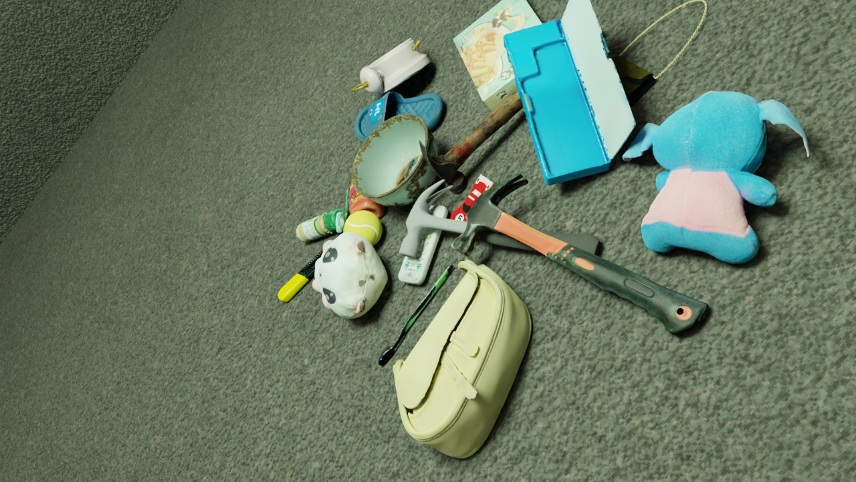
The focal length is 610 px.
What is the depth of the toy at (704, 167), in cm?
70.4
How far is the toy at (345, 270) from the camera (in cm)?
101.2
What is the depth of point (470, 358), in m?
0.762
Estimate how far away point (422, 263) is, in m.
0.962
